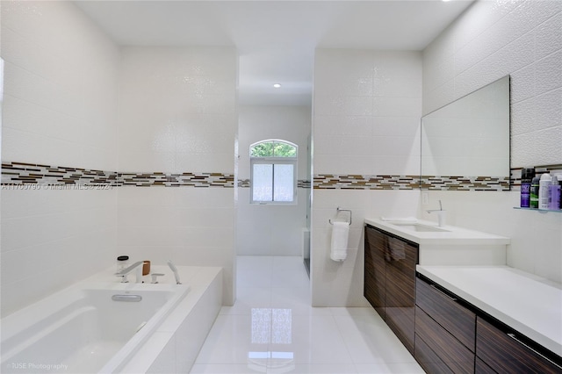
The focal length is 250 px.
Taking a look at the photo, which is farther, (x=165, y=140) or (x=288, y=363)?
(x=165, y=140)

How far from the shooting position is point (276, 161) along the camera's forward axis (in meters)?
4.55

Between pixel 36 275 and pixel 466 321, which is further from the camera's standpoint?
pixel 36 275

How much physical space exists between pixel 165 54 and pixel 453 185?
2.98 m

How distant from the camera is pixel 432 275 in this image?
4.87 ft

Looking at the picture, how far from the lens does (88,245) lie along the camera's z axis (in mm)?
2154

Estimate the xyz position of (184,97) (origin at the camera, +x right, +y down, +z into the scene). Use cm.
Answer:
(-97, -91, 255)

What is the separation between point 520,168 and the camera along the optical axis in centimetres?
155

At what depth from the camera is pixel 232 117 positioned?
8.36 feet

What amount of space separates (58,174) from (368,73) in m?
2.84

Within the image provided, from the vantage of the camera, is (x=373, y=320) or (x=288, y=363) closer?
(x=288, y=363)

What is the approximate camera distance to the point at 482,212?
1.83m

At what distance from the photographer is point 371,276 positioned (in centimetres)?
243

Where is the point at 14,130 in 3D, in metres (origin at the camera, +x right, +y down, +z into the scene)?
(-1.61, -0.34, 1.53)

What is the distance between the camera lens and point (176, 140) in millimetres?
2555

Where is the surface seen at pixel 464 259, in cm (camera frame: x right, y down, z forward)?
(116, 46, 160)

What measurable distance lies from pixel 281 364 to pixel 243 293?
3.91 ft

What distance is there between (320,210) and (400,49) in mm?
1834

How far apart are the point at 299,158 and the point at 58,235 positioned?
3385 mm

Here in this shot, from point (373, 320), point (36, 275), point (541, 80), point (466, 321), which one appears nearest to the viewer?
point (466, 321)

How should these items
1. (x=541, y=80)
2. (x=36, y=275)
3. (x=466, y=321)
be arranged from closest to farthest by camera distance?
(x=466, y=321) < (x=541, y=80) < (x=36, y=275)

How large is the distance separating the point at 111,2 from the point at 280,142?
2.98 meters

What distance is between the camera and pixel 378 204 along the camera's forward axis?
2.59 metres
